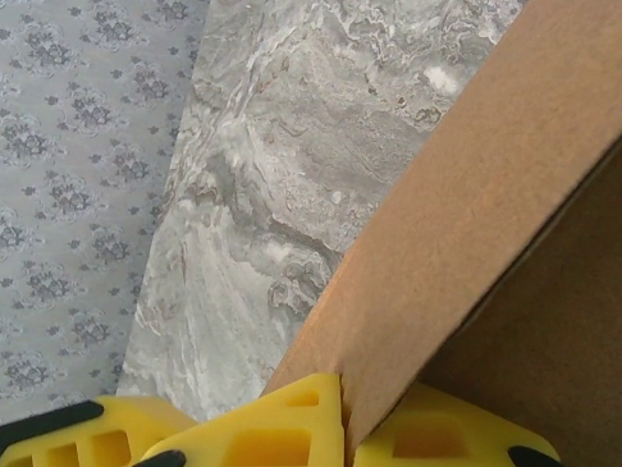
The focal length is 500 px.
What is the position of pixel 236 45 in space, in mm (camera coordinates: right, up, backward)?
(-85, 214, -562)

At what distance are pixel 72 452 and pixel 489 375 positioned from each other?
121 millimetres

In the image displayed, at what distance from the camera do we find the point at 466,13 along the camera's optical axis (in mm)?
298

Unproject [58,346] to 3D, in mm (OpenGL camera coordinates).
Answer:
(-333, -148, -686)

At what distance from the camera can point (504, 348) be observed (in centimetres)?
10.5

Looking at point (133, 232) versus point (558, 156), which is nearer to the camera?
point (558, 156)

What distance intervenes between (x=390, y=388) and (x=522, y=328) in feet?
0.16

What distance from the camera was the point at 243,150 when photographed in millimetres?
504

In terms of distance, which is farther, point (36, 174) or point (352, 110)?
point (36, 174)

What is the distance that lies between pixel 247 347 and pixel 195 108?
0.33 meters

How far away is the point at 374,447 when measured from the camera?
6.6 cm

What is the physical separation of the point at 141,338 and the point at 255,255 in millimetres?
269

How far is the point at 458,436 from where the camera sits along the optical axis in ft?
0.23

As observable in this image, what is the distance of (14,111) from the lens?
61.1cm

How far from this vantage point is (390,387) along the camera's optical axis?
69 millimetres

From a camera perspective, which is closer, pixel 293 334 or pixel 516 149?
pixel 516 149

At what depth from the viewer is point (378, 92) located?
1.158ft

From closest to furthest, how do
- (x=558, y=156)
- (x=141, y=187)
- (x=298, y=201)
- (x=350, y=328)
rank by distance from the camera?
(x=558, y=156)
(x=350, y=328)
(x=298, y=201)
(x=141, y=187)

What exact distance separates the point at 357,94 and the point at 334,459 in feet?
1.11

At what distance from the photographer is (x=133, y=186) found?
2.316ft

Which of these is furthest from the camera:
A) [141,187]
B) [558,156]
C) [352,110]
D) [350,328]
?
[141,187]

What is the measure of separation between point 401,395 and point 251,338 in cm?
38.0

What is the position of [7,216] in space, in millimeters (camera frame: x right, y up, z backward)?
(-369, 21, -626)
